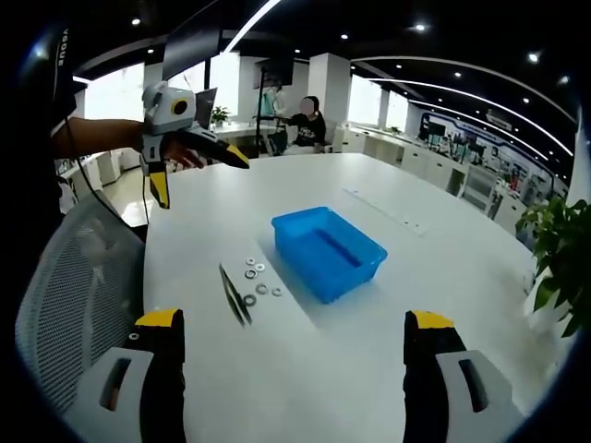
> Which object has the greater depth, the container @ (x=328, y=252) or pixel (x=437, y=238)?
That would be pixel (x=437, y=238).
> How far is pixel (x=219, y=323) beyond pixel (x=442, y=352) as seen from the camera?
Pixel (x=219, y=323) is farther by 6.3 inches.
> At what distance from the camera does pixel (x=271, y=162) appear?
Close to 32.2 inches.
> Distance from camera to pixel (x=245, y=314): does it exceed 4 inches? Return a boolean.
true
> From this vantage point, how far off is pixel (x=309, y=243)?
Roughly 14.4 inches.
